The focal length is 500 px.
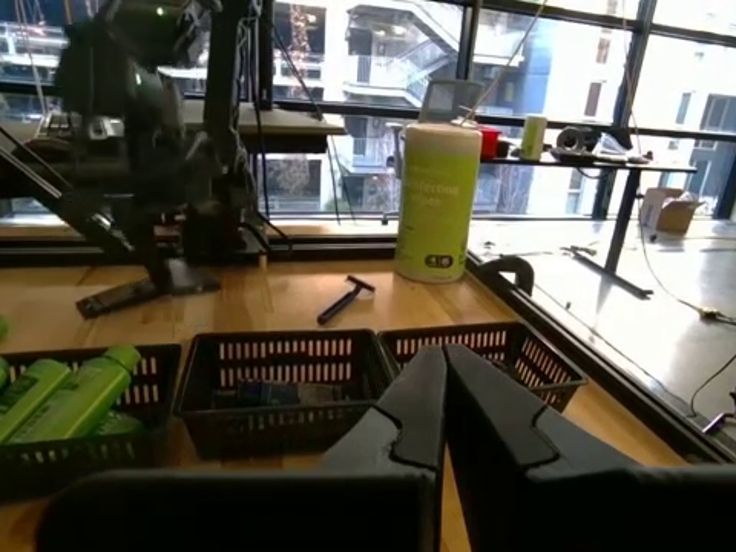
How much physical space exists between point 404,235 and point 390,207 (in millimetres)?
2986

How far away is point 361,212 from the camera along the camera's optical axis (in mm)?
3647

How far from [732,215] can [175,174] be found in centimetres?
556.6

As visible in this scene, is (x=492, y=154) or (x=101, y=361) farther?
(x=492, y=154)

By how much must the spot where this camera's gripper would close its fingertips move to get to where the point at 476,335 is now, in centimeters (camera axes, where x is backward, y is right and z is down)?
(-36.4, 8.6, 3.8)

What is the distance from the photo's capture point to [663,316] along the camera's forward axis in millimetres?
2643

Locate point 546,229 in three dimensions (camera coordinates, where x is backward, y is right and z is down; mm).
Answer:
(-3934, 1445, -377)

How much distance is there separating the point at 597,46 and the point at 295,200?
2.555 metres

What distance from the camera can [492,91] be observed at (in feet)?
11.869

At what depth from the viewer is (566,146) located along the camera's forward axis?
8.938 feet

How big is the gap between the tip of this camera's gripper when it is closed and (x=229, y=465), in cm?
30.3

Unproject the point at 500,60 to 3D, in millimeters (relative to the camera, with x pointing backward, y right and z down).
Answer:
(-3584, 975, -1579)

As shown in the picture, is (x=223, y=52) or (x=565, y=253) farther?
(x=565, y=253)

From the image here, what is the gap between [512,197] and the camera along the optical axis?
12.859 feet

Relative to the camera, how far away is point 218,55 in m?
0.633

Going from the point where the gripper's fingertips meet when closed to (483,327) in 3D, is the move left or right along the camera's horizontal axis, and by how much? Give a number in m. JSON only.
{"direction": "right", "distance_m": 0.093}

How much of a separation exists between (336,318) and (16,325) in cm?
32.7

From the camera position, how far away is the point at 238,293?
63.7cm

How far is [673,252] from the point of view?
12.229ft

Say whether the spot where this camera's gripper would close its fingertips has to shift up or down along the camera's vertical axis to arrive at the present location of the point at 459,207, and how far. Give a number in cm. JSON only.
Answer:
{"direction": "up", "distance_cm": 11.1}

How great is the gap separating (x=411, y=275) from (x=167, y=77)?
0.384 metres

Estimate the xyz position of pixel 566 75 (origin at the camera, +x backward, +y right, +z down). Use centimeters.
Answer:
(-368.8, 151.4, -152.5)

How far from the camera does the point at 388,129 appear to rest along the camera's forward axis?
140.71 inches

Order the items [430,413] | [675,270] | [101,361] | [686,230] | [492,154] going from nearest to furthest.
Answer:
[430,413] → [101,361] → [492,154] → [675,270] → [686,230]

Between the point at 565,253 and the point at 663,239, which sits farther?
the point at 663,239

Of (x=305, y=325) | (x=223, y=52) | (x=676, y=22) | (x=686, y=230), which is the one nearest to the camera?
(x=305, y=325)

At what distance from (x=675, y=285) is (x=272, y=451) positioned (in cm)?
338.5
